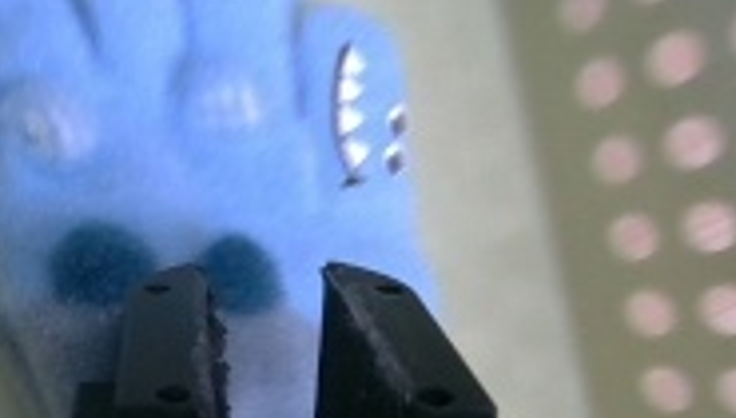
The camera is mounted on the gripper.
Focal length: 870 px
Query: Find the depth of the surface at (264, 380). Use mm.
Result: 107 mm.
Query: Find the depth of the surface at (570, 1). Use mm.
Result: 181 mm.
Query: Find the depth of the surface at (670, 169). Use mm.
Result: 171 mm.
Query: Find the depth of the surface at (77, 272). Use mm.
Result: 102 mm.
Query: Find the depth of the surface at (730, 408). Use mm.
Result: 170 mm.
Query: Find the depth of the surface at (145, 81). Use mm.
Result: 120 mm.
